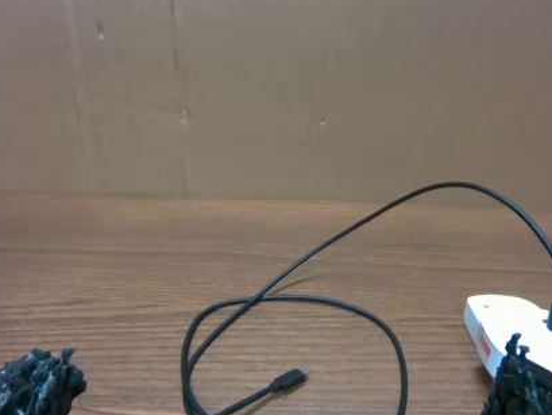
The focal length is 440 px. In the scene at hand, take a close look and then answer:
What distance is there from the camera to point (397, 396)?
1.030 ft

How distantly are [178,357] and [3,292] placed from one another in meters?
0.213

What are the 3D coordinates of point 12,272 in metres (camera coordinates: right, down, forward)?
(-0.281, 0.069, 0.469)

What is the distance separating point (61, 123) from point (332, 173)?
39.0 cm

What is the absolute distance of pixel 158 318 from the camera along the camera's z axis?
0.398 meters

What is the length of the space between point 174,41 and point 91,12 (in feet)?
0.363

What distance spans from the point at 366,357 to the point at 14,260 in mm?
395

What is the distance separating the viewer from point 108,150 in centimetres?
63.4

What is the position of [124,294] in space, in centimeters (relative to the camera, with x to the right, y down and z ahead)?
(-14.8, 8.5, 43.1)

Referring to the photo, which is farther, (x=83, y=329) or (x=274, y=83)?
(x=274, y=83)

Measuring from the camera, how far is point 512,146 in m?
0.580

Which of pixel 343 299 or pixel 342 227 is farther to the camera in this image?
pixel 342 227

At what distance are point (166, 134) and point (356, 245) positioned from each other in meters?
0.305

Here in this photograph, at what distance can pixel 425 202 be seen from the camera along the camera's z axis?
62.1 cm

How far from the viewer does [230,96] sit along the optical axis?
1.930 feet

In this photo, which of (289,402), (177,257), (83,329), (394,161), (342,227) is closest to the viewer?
(289,402)

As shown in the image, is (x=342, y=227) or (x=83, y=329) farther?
(x=342, y=227)

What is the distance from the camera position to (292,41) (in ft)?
1.816

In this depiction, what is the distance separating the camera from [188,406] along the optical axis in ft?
1.010

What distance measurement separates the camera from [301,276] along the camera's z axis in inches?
17.98

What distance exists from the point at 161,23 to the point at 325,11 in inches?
8.18

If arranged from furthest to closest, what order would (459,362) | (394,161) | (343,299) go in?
(394,161) > (343,299) > (459,362)

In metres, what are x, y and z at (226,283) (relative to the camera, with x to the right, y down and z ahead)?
(-0.051, 0.077, 0.447)
